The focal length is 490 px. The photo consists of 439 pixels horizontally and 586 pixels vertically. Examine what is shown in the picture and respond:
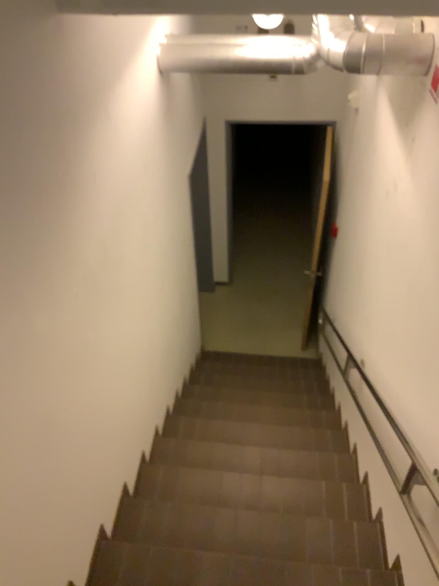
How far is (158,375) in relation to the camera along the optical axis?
2.92 meters

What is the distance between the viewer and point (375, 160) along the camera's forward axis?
2748 mm

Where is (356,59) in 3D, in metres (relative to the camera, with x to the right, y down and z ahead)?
(0.52, -0.85, 1.85)

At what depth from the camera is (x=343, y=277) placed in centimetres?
380

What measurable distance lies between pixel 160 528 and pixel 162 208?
5.38ft

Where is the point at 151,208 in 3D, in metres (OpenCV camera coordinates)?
(-0.35, -0.41, 2.56)

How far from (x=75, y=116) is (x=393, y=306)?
1524mm

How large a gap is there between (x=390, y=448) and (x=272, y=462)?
95 centimetres

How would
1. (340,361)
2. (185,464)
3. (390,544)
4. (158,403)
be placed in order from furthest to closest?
(340,361) → (158,403) → (185,464) → (390,544)

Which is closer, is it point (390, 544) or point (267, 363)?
point (390, 544)

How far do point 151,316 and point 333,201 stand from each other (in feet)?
8.08

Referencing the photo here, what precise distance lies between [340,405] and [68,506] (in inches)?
87.3

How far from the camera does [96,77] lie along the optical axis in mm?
1713

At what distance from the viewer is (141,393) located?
259 cm

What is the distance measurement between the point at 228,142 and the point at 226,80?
670mm

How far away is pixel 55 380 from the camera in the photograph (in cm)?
149

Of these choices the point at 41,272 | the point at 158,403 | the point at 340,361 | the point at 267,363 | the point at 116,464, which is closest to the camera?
the point at 41,272

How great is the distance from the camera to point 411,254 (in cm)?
198

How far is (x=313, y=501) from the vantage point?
2434 mm

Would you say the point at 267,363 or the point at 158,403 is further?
the point at 267,363

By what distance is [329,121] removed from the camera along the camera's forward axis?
14.4 feet

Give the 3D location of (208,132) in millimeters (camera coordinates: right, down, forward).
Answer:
(-96, -1418, 4539)
